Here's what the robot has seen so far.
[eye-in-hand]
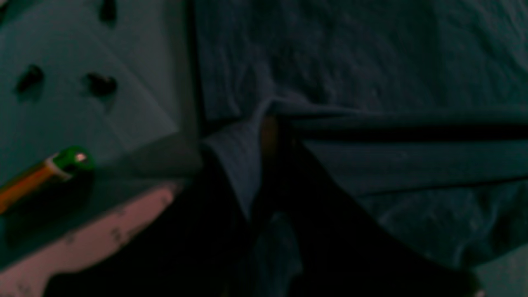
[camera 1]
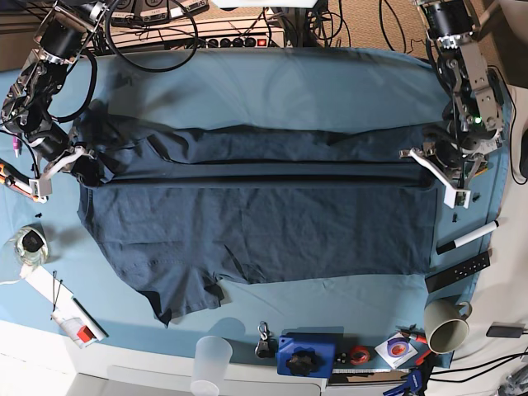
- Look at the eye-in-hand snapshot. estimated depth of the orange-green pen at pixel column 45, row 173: 10.3 cm
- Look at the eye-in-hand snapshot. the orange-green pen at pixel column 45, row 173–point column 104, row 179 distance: 2.3 cm
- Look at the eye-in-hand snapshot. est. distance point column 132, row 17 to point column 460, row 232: 21.9 cm
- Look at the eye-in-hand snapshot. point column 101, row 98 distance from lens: 12.2 cm
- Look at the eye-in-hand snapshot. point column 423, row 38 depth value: 13.4 cm
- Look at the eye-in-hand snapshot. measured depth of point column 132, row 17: 12.7 cm
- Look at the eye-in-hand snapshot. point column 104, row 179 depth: 11.8 cm
